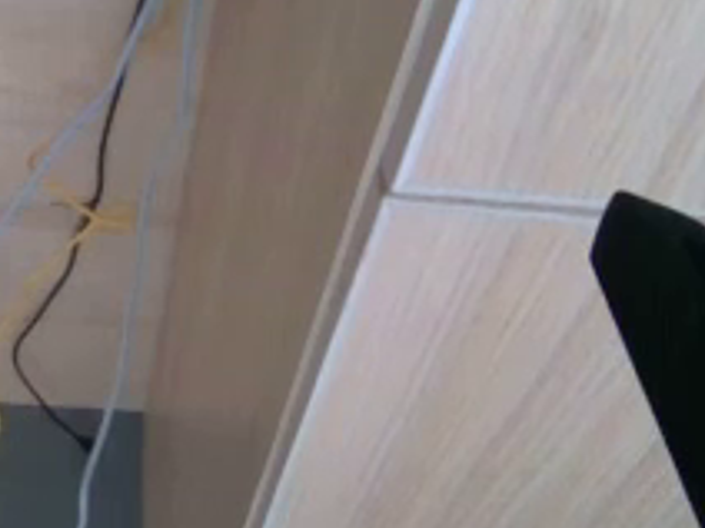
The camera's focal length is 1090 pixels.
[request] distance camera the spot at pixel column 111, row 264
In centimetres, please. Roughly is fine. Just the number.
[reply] 113
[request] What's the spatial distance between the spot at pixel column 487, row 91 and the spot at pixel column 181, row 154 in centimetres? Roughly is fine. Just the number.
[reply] 67
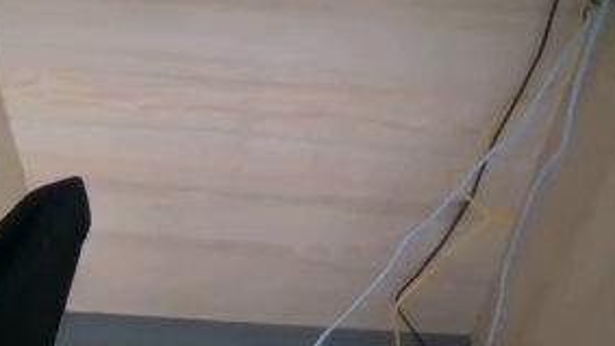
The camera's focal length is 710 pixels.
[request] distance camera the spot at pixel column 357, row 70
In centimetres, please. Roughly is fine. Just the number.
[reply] 96
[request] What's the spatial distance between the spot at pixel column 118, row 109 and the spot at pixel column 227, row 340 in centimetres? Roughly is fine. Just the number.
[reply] 50
